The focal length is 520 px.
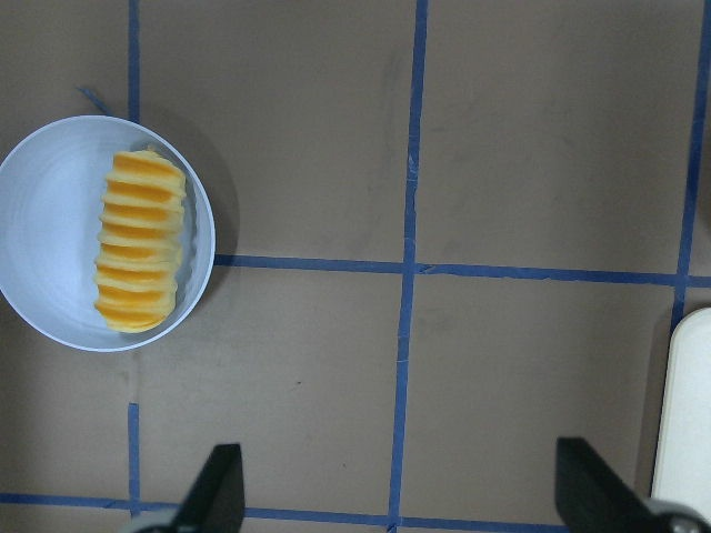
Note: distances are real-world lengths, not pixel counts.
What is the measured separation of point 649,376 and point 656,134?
0.213 metres

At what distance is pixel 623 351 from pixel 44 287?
522 mm

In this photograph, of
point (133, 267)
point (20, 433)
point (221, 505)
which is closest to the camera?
point (221, 505)

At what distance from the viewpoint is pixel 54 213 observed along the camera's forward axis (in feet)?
1.511

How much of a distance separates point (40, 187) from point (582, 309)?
0.490m

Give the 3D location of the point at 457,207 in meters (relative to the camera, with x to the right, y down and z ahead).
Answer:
(0.086, -0.052, 0.450)

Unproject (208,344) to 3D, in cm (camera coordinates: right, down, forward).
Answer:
(-13.7, 7.2, 47.3)

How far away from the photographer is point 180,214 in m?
0.437

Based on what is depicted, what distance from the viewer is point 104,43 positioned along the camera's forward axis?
444mm

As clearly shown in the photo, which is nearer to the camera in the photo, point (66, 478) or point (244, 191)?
point (244, 191)

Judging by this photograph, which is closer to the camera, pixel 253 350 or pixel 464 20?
pixel 464 20

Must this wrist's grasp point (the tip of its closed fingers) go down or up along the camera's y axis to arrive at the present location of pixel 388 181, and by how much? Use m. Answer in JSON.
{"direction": "up", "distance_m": 0.132}

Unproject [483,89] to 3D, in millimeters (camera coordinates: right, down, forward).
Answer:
(107, -150, 437)

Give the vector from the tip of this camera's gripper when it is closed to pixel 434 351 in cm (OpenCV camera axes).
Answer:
(5.8, 1.9, 30.6)

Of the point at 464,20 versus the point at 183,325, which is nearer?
the point at 464,20

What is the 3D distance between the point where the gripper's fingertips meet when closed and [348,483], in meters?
0.356

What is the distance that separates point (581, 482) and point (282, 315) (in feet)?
1.184

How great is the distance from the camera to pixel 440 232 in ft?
1.487

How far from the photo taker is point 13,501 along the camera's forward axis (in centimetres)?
49.7

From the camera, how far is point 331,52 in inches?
17.23

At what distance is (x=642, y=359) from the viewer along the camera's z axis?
0.461m

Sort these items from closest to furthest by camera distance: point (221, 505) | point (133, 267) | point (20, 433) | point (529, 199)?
1. point (221, 505)
2. point (133, 267)
3. point (529, 199)
4. point (20, 433)

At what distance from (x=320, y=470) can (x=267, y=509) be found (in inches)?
2.57

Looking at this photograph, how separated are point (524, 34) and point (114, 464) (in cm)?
53.5

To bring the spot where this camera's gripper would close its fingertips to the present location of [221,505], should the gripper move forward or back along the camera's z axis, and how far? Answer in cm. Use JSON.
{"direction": "back", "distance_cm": 3.7}

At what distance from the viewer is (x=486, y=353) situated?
46.5 centimetres

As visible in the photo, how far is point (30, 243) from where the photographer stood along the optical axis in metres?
0.460
